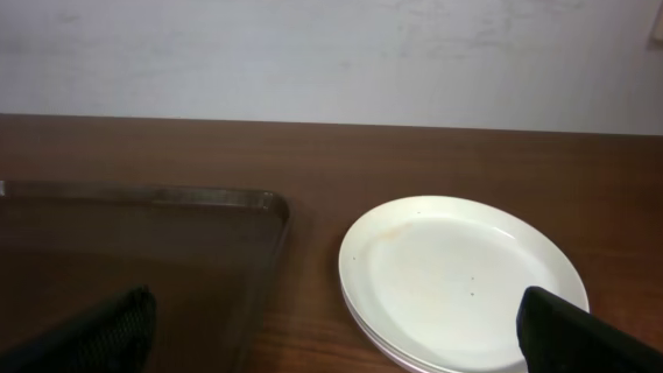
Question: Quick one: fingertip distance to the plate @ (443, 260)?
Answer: 26.8 cm from the fingertips.

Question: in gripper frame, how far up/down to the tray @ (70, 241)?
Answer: In the end effector's frame, the vertical correction needed to align with the tray @ (70, 241) is 15.7 cm down.

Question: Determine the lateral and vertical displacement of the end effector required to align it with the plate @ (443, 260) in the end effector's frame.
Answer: It's 9.6 cm right and 14.8 cm down in the gripper's frame.

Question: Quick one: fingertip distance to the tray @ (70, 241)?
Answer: 39.3 cm from the fingertips.

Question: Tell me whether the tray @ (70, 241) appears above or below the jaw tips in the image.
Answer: In the image, the tray @ (70, 241) is above the jaw tips.

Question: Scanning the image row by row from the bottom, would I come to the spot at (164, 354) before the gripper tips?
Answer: Yes.

